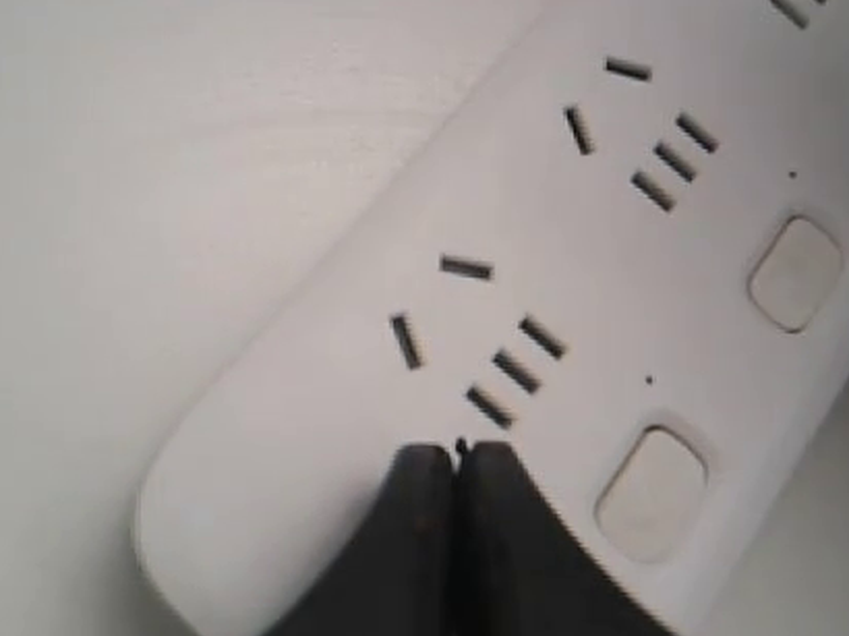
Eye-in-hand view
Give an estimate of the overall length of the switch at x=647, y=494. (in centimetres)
About 1.8 centimetres.

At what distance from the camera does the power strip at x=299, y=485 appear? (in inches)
About 5.1 inches.

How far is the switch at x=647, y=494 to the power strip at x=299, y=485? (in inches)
About 1.9 inches.

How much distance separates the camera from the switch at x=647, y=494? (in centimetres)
About 14.4 centimetres.

